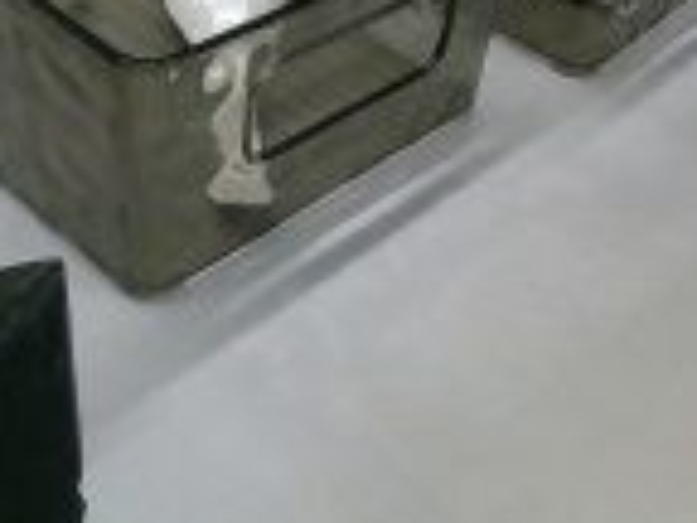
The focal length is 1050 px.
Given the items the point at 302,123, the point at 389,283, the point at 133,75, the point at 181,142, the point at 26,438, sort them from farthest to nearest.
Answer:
the point at 302,123 > the point at 389,283 > the point at 181,142 > the point at 133,75 > the point at 26,438

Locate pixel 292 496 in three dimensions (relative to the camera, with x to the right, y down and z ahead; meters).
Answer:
(-0.013, 0.054, 0.246)

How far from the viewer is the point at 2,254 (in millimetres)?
292

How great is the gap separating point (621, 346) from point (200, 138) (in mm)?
129

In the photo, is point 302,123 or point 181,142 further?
point 302,123

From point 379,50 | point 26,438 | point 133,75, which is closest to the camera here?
point 26,438

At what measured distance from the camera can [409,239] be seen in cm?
31.3

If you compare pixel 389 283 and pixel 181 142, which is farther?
pixel 389 283

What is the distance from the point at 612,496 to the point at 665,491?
0.014m

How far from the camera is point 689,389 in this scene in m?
0.283

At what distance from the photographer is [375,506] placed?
9.68 inches

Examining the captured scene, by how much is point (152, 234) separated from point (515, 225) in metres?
0.115

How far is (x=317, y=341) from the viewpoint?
0.281 metres

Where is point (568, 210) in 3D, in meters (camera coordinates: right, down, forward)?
(0.070, -0.016, 0.332)

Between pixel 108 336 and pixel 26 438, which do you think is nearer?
pixel 26 438

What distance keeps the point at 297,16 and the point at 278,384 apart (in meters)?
0.092

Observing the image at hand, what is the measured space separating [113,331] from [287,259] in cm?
5.4

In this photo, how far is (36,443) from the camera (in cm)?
8.6

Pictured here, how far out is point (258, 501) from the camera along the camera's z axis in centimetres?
24.4

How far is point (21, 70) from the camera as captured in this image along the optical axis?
0.266 meters

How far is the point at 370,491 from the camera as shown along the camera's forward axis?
0.249 metres

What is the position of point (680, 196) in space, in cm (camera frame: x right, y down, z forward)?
(11.0, -2.2, 34.4)
